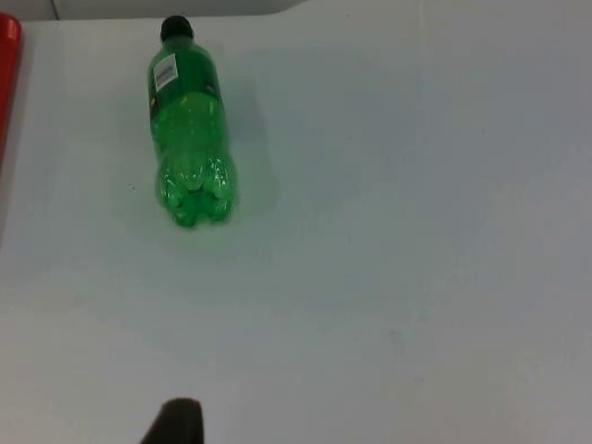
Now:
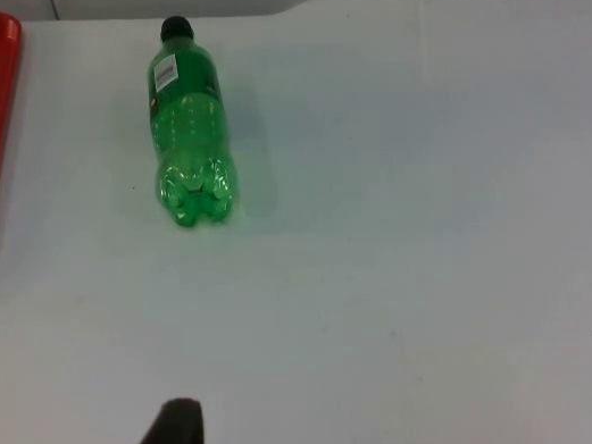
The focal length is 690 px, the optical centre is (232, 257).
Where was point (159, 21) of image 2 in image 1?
[159, 20]
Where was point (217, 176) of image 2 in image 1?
[217, 176]
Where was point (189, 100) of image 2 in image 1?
[188, 100]
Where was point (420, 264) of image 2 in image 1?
[420, 263]
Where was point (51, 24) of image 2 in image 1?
[51, 24]
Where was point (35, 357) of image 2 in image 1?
[35, 356]
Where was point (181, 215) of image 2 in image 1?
[180, 214]
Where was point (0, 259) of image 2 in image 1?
[0, 259]
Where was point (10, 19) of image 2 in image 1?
[11, 19]
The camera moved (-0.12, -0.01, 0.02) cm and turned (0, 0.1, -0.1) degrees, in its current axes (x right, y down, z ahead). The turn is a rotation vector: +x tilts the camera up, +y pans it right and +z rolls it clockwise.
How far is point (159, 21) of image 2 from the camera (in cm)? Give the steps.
Same point in image 1: (159, 20)
Lens distortion: small
Without the rotation = (159, 20) rotated by (0, -0.1, 0.1) degrees = (158, 20)
Parallax in x = 158 - 159 = -1 px, too small to triangulate
Depth: about 74.0 cm
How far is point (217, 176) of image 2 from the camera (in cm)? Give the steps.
Same point in image 1: (217, 176)
Lens distortion: small
Without the rotation = (217, 176) rotated by (0, -0.1, 0.1) degrees = (216, 176)
Parallax in x = 216 - 217 = -1 px, too small to triangulate
Depth: about 51.5 cm
